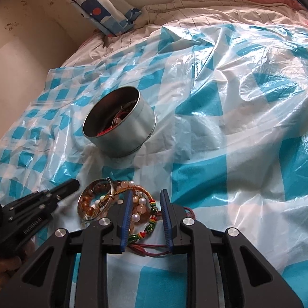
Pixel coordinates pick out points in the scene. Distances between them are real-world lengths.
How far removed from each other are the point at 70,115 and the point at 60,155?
0.409 ft

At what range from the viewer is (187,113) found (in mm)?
158

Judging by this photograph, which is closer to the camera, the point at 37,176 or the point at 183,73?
the point at 183,73

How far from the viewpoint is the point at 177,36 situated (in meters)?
0.319

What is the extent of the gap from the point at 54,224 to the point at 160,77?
30.9cm

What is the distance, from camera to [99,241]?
0.059m

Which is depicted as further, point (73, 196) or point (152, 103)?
point (152, 103)

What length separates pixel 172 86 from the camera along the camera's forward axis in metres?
0.225

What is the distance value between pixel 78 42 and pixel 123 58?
898 mm

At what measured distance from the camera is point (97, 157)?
212 mm

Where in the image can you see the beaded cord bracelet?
[148,228]

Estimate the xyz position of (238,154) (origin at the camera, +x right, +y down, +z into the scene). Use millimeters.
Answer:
(70, 0, 107)

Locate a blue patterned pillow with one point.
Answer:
[113, 16]

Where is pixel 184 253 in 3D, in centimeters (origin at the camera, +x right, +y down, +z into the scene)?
(1.7, 5.2, 6.3)

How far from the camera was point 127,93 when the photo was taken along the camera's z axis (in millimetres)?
207

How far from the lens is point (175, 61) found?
0.861 ft

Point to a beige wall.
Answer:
(3, 82)

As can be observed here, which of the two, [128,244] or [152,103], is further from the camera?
[152,103]

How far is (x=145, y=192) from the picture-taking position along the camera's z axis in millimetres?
135

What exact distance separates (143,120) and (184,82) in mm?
107
